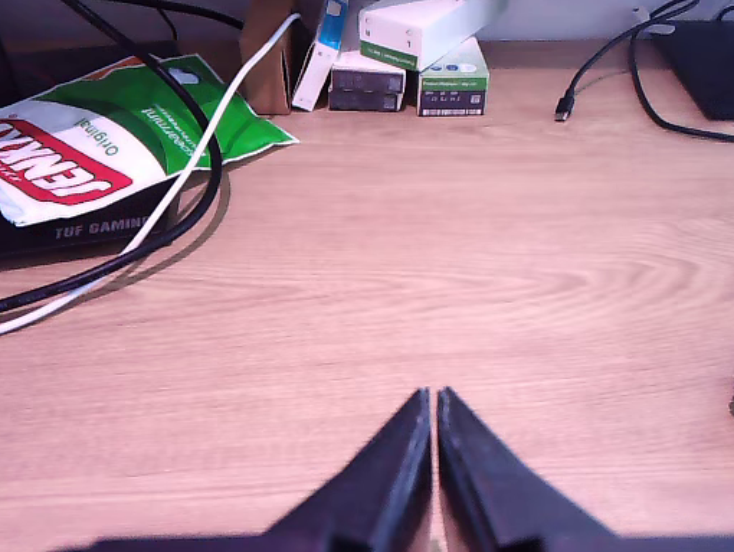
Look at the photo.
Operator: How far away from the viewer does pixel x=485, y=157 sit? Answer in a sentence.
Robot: The distance from the camera to pixel x=485, y=157 is 16.6 inches.
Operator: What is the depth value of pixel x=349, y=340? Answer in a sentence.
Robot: The distance from the camera to pixel x=349, y=340 is 12.0 inches.
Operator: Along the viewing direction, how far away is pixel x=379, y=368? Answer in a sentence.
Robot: Looking through the camera, pixel x=379, y=368 is about 11.4 inches away.
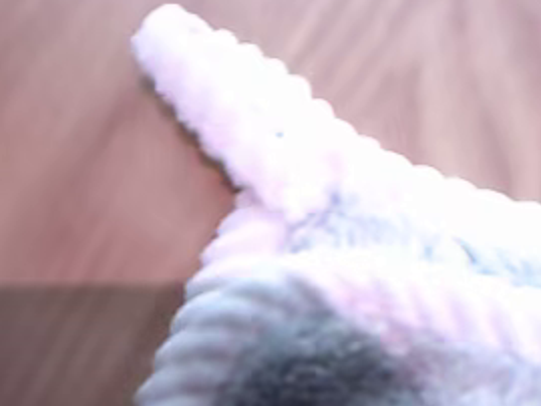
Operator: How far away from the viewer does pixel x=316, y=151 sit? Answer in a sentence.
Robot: The distance from the camera to pixel x=316, y=151 is 5.7 inches.
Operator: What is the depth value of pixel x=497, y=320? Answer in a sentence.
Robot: The distance from the camera to pixel x=497, y=320 is 5.1 inches.
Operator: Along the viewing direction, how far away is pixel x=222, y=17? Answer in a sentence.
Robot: Looking through the camera, pixel x=222, y=17 is about 6.8 inches away.
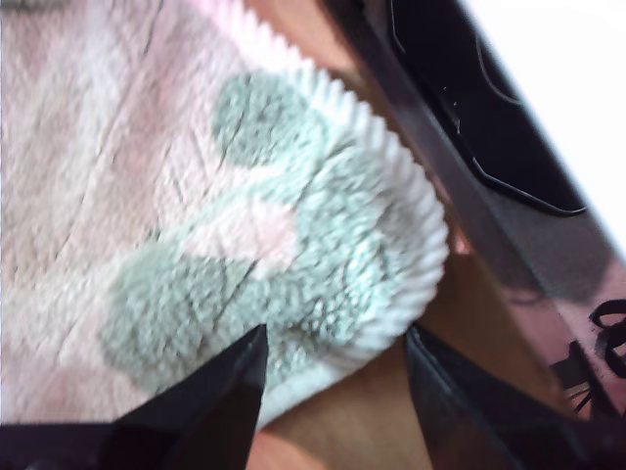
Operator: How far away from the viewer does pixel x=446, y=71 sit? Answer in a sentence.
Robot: The distance from the camera to pixel x=446, y=71 is 27.9 inches.
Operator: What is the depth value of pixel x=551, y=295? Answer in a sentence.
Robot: The distance from the camera to pixel x=551, y=295 is 33.3 inches.
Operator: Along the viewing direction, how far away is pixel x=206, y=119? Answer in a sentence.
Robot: Looking through the camera, pixel x=206, y=119 is about 6.0 inches away.
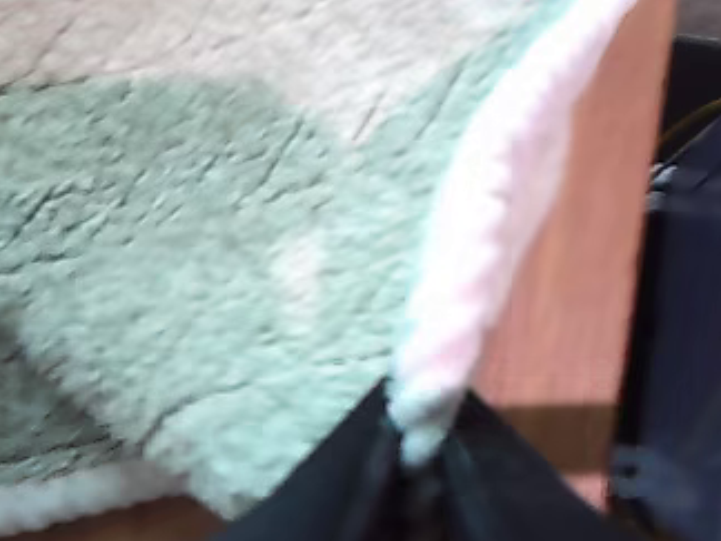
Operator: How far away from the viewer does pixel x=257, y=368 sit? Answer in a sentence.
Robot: The distance from the camera to pixel x=257, y=368 is 8.5 inches.
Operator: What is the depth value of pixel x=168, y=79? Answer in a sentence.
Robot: The distance from the camera to pixel x=168, y=79 is 8.8 inches.
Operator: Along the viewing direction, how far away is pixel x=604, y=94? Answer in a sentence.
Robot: Looking through the camera, pixel x=604, y=94 is about 9.2 inches away.
